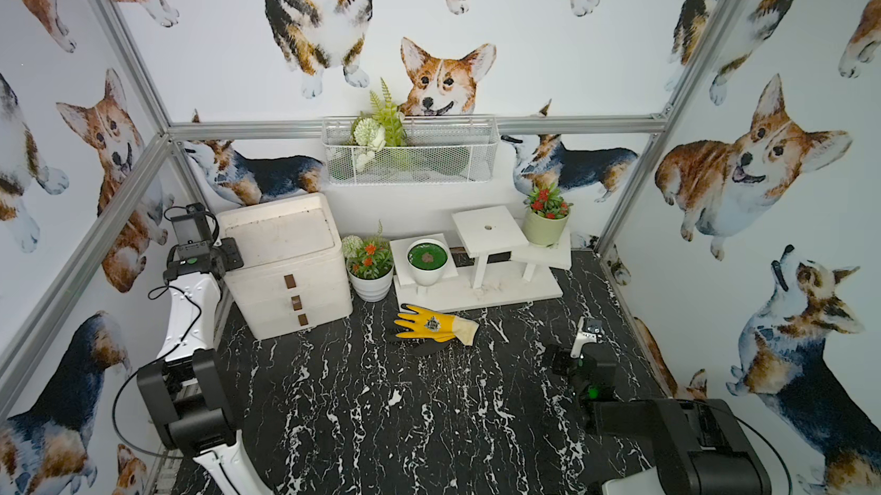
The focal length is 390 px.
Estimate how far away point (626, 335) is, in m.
1.052
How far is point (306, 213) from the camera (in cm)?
101.0
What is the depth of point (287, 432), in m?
0.887
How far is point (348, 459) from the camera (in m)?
0.850
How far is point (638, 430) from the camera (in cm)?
57.8
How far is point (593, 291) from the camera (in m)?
1.151
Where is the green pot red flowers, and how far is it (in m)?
(546, 213), 0.973 m
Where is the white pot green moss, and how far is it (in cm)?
(428, 258), 91.1 cm
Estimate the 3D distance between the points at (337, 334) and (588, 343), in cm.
60.4
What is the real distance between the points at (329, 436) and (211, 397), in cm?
43.7
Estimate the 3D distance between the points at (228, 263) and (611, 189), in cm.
102.6
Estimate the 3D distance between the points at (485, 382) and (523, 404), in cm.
9.9
